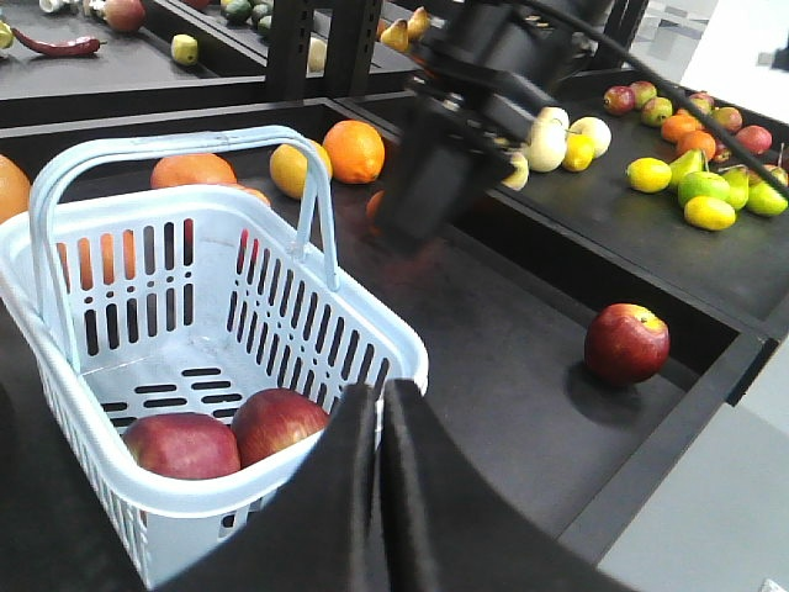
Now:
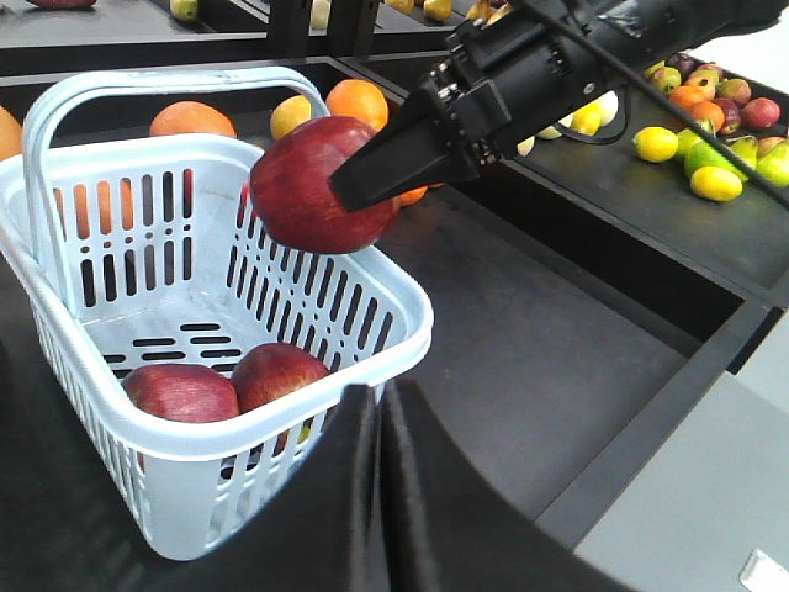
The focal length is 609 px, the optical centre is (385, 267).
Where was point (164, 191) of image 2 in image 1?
[165, 241]
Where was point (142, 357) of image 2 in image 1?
[144, 404]
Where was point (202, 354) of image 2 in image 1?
[203, 400]
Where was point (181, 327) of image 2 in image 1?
[183, 373]
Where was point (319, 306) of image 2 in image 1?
[318, 351]
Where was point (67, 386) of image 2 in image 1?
[70, 437]
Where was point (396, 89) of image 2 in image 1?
[391, 128]
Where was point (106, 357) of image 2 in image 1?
[108, 405]
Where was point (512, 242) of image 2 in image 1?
[509, 277]
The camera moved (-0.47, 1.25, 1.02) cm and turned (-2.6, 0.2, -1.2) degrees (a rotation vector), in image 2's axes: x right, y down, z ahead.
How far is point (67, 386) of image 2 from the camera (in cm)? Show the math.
Match in image 1: (70, 437)
Lens distortion: small
With the camera's turn undone = (70, 437) rotated by (2.6, -0.2, 1.2) degrees = (68, 401)
Shift in y = 401 - 386 = 15 px
Pixels from centre = 401 - 267 = 134 px
Depth = (focal length * move down - pixels from centre * move ahead) / shift = (609 * 1.25 - 134 * 1.02) / 15 = (761.25 - 136.68) / 15 = 624.57 / 15 = 41.6 cm
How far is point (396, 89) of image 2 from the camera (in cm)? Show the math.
Match in image 1: (391, 128)
Lens distortion: small
With the camera's turn undone = (391, 128) rotated by (2.6, -0.2, 1.2) degrees = (392, 99)
Shift in y = 99 - 89 = 10 px
Pixels from centre = 99 - 267 = -168 px
Depth = (focal length * move down - pixels from centre * move ahead) / shift = (609 * 1.25 - (-168) * 1.02) / 10 = (761.25 - (-171.36)) / 10 = 932.61 / 10 = 93.3 cm
